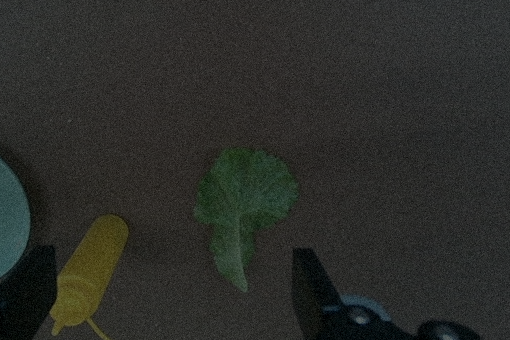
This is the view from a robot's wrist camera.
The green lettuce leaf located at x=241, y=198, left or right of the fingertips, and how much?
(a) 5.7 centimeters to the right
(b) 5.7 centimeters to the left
(a) 5.7 centimeters to the right
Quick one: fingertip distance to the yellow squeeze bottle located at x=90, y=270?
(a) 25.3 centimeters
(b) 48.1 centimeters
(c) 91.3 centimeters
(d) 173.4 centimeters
(a) 25.3 centimeters
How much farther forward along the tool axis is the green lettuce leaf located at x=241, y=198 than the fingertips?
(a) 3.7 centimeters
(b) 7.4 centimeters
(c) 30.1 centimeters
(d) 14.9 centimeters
(c) 30.1 centimeters
